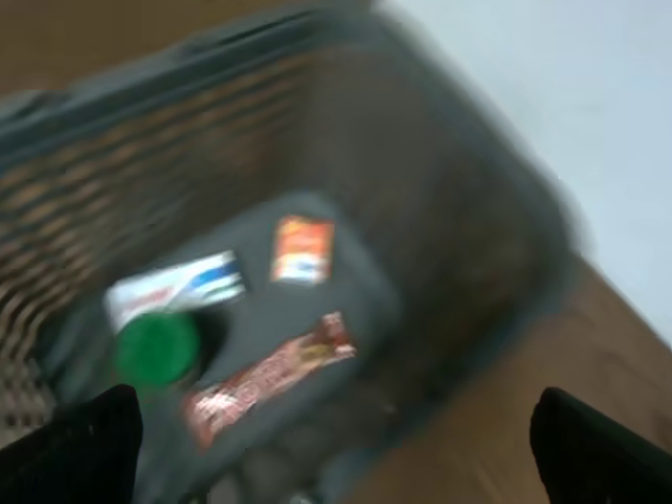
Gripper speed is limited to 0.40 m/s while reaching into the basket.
Looking at the green-capped bottle at pixel [157, 349], how wide is it? [millimetres] Answer in a sentence.
The real-world width of the green-capped bottle at pixel [157, 349] is close to 68 millimetres.
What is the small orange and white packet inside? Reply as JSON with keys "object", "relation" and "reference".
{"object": "small orange and white packet", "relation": "in", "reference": "dark grey basket"}
Which object, the green-capped bottle at pixel [157, 349] or the long foil-wrapped snack bar at pixel [268, 374], has more distance to the camera? Answer in a sentence.
From the camera's viewpoint, the farther of the green-capped bottle at pixel [157, 349] and the long foil-wrapped snack bar at pixel [268, 374] is the long foil-wrapped snack bar.
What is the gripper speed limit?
The gripper speed limit is 0.40 m/s.
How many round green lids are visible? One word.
One
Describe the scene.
A blurry view looks down into a dark grey plastic basket with slotted sides, standing on a brown surface. Inside are a shiny reddish-pink wrapped bar, a round green lid, a white and blue box and a small orange and white packet. Two black gripper fingers show at the lower corners.
